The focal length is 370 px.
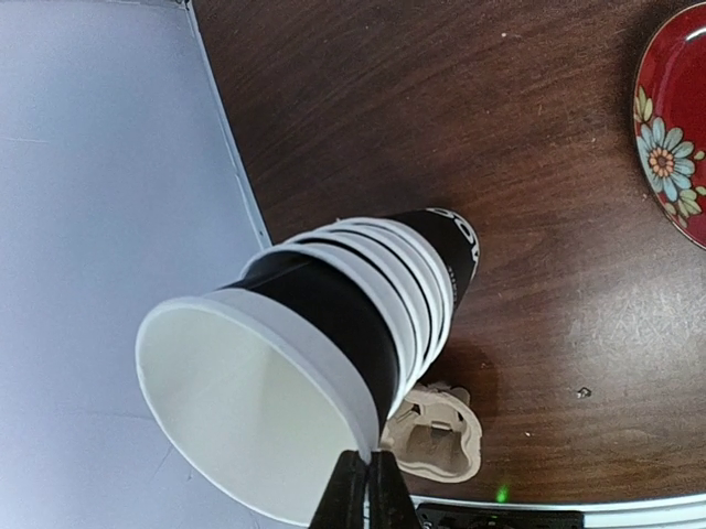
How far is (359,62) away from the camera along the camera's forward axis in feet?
0.85

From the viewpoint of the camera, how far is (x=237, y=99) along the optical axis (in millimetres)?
339

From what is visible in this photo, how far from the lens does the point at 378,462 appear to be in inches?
3.25

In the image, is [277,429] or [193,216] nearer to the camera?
[277,429]

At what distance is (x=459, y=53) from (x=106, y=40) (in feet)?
1.28

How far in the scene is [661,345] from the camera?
20.5cm

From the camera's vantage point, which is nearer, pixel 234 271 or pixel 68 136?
pixel 68 136

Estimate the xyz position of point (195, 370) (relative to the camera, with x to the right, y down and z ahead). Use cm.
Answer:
(-6.2, 3.6, 12.6)

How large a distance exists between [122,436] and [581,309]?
0.40 metres

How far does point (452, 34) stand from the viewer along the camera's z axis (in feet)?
0.71

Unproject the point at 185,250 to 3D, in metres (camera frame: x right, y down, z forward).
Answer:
(-0.186, -0.026, 0.360)

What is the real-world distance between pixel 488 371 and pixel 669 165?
209mm

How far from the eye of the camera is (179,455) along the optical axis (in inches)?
12.05

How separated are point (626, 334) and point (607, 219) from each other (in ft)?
0.28

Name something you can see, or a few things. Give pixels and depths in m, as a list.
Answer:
- top cup (254,408): 0.144 m
- cups (370,292): 0.123 m

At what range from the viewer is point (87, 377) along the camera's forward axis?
25.4 cm

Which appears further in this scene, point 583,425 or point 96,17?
point 96,17

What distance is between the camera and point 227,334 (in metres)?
0.14
